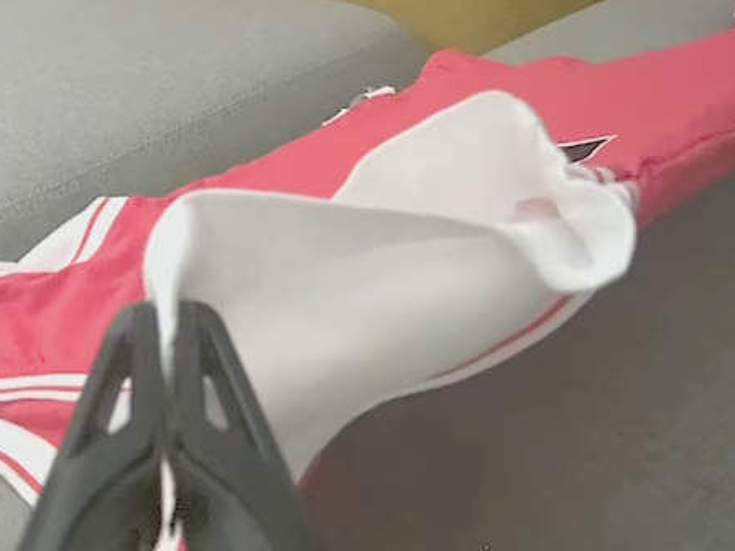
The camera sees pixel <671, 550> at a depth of 247 millimetres.
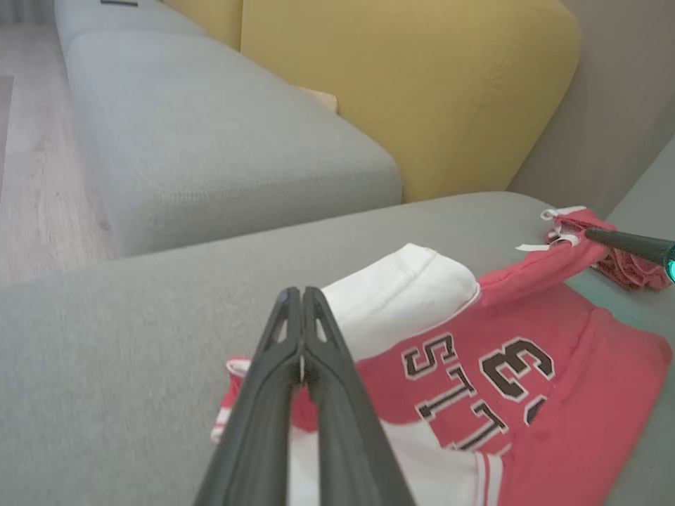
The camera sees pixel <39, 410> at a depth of 186 millimetres.
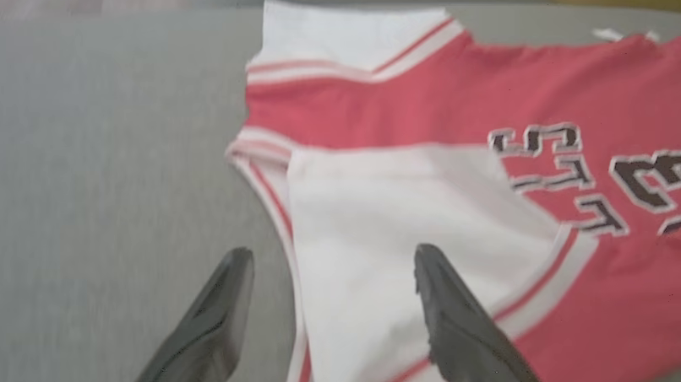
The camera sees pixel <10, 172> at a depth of 199 millimetres.
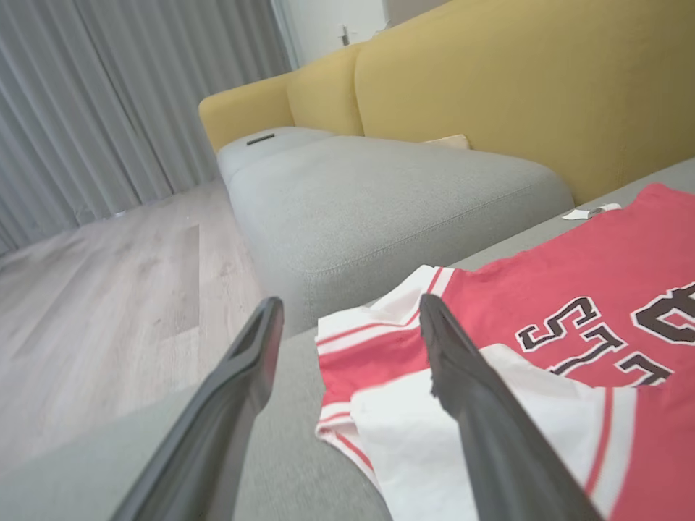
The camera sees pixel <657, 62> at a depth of 532 millimetres.
